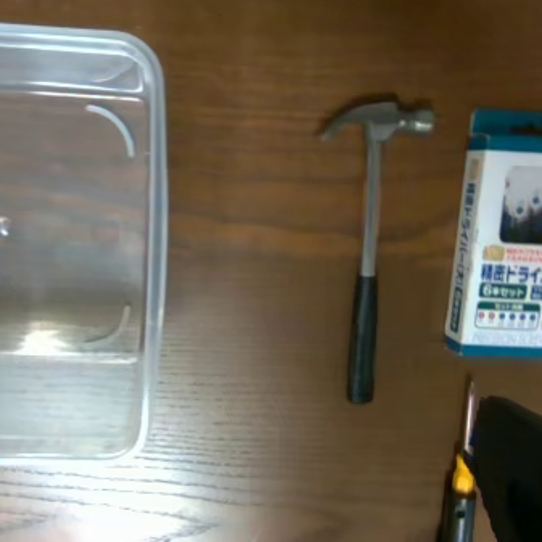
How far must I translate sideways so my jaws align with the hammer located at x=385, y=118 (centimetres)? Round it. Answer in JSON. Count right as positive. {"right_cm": 9}
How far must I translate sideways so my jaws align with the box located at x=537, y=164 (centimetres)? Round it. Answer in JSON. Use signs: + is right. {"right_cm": 18}
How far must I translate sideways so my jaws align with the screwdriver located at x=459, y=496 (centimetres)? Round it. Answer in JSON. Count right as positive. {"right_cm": 16}
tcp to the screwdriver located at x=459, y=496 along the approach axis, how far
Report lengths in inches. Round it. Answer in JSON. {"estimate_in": 7}
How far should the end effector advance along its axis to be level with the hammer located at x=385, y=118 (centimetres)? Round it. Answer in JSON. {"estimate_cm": 23}
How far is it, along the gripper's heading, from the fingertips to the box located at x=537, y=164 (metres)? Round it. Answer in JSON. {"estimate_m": 0.22}
